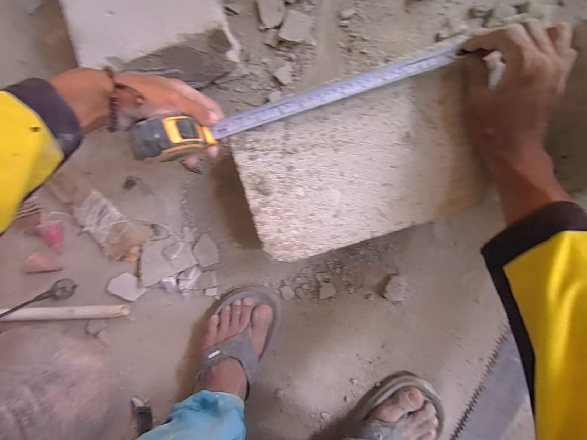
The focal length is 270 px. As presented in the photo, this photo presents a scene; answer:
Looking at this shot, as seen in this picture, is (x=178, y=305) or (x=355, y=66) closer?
(x=355, y=66)

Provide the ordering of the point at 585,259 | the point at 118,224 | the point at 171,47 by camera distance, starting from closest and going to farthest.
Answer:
the point at 585,259
the point at 171,47
the point at 118,224

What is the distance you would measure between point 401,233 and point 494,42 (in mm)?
260

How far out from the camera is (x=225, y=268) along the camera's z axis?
47.4 centimetres

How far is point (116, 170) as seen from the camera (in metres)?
0.498

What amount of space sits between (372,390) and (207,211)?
412 mm

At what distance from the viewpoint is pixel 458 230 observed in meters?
0.420

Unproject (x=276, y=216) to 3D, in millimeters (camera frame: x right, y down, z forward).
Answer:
(-22, -4, 344)

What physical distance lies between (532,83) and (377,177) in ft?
0.528

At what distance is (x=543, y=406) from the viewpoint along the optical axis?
0.192m

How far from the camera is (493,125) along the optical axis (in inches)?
11.01

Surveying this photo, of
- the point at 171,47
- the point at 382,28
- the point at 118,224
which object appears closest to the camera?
the point at 171,47

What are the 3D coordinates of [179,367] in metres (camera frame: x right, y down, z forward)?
(-0.211, 0.275, 0.497)

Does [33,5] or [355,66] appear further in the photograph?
[33,5]

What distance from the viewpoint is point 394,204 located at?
1.084 feet

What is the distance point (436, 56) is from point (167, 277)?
507mm

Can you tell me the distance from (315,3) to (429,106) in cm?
27.1

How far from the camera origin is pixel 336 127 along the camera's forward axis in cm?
33.3

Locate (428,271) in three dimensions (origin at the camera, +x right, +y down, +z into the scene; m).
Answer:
(0.217, 0.083, 0.432)

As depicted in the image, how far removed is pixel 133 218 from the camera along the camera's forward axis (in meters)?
0.489

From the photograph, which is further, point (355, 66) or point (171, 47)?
point (355, 66)

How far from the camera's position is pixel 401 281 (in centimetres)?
43.1

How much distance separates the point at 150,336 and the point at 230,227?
25.9 centimetres
